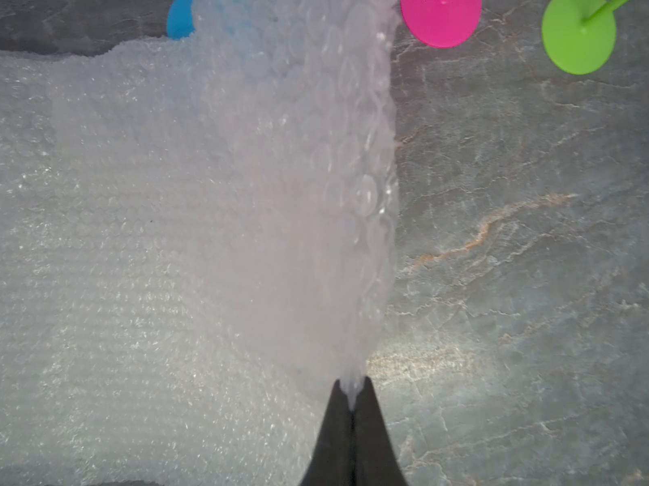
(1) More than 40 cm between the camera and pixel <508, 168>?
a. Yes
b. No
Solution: b. No
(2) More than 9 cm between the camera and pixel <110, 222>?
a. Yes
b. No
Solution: a. Yes
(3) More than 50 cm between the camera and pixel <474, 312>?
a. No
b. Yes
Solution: a. No
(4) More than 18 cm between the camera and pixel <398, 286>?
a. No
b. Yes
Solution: b. Yes
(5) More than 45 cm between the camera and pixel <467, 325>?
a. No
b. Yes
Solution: a. No
